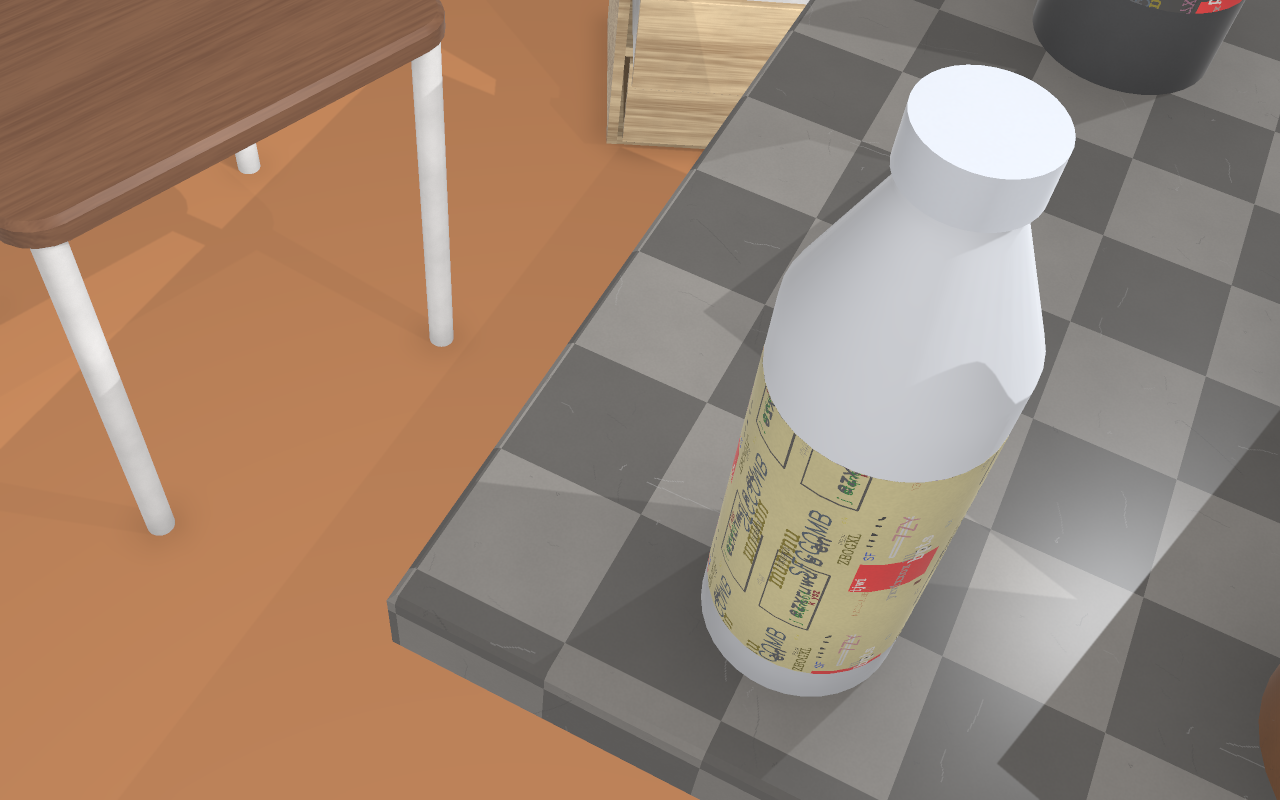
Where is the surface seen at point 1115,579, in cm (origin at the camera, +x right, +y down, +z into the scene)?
(14.3, 5.4, 38.8)

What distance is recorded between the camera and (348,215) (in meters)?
1.64

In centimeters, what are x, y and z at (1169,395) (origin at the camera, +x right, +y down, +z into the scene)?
(17.8, -0.2, 43.3)

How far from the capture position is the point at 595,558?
377mm

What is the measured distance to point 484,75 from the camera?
1817 mm

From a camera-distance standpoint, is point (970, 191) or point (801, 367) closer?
point (970, 191)

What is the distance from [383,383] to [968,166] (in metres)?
1.31

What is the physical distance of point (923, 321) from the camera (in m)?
0.24

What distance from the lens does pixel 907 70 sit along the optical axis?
0.52 meters

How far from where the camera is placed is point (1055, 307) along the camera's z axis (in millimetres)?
453

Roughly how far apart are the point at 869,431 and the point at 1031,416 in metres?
0.18

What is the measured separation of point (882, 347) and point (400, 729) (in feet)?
3.54

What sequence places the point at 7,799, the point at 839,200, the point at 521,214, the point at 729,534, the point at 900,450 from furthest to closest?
1. the point at 521,214
2. the point at 7,799
3. the point at 839,200
4. the point at 729,534
5. the point at 900,450

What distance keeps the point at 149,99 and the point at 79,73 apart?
68 millimetres

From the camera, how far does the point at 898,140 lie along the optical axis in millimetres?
233

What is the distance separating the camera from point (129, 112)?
3.460ft

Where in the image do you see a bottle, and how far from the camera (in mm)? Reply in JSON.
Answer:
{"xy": [887, 387], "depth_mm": 252}

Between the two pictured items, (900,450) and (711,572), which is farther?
(711,572)
